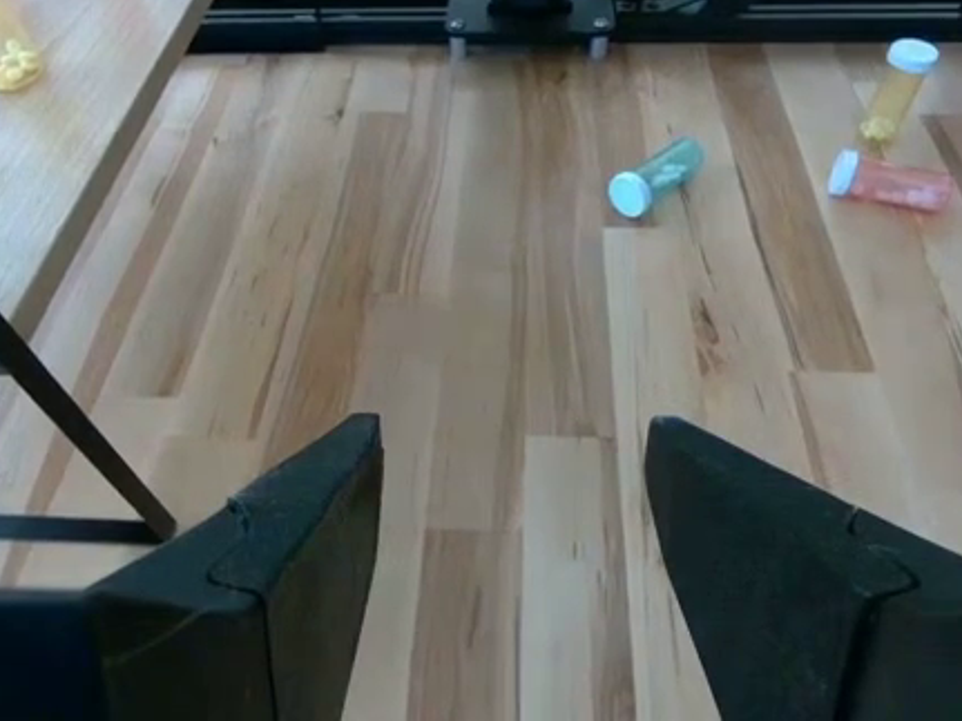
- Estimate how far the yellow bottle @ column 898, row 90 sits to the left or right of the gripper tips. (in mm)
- right by 252 mm
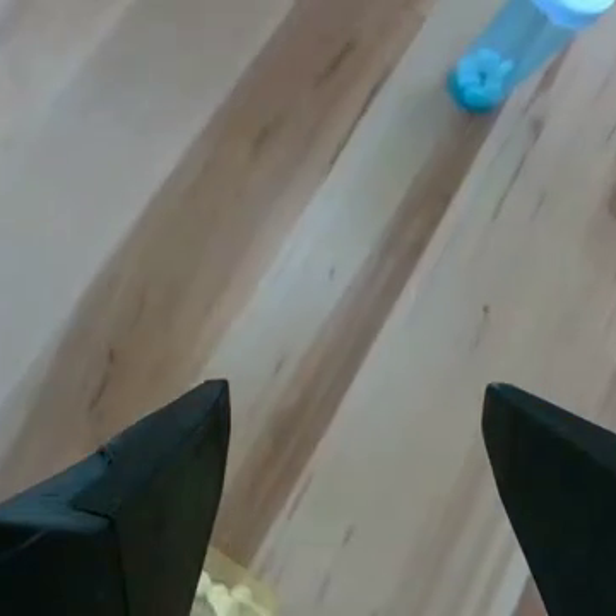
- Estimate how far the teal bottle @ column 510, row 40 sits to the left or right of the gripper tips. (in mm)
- right by 51 mm
